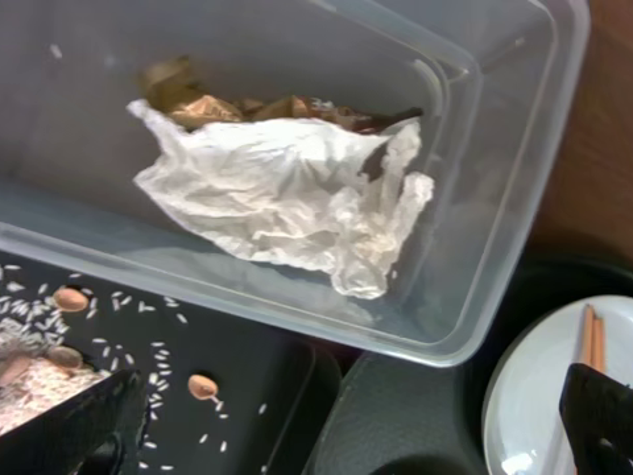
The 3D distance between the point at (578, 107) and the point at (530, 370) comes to twenty centimetres.
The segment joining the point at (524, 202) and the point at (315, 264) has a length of twelve centimetres.
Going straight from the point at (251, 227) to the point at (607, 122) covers twenty-eight centimetres.
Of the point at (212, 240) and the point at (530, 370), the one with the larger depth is the point at (530, 370).
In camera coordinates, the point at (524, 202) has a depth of nineteen centimetres.
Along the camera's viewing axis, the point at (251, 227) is twenty-five centimetres out.
